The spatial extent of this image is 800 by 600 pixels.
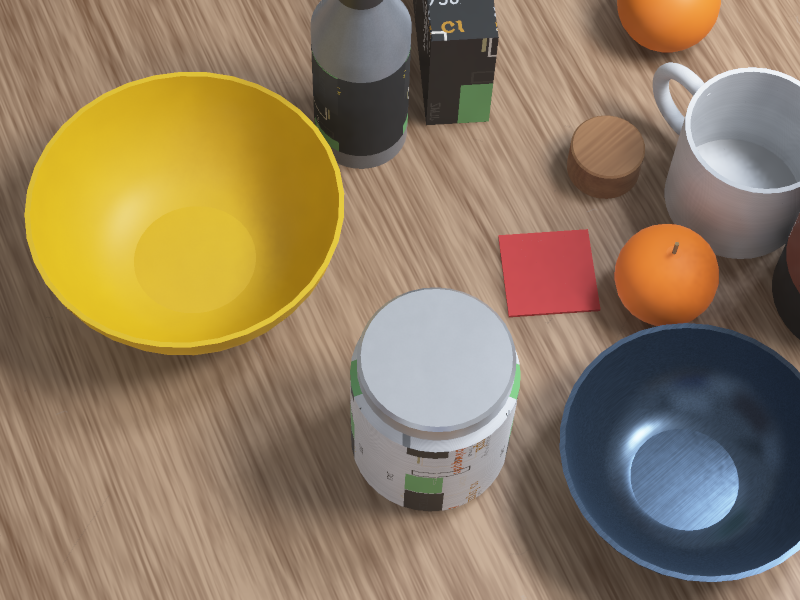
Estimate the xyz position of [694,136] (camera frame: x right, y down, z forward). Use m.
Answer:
(0.180, -0.100, 1.064)

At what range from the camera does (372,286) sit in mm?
1037

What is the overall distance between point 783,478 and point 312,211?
0.31 metres

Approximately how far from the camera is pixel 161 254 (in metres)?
1.04

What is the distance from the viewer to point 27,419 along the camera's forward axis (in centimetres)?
99.3

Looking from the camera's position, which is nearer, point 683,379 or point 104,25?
point 683,379

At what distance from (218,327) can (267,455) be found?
0.271 feet

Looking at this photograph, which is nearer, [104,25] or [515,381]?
[515,381]

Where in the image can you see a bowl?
[688, 451]

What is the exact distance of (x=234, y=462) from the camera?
0.98 meters

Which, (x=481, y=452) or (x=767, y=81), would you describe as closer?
(x=481, y=452)

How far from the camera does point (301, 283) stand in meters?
1.00

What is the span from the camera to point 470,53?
1023 mm

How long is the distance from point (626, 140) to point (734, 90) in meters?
0.07

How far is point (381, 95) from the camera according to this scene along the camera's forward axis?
1006mm

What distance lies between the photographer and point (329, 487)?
0.98 metres

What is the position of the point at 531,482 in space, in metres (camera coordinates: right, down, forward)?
(0.074, 0.103, 0.982)

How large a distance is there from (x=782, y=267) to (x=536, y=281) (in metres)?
0.14
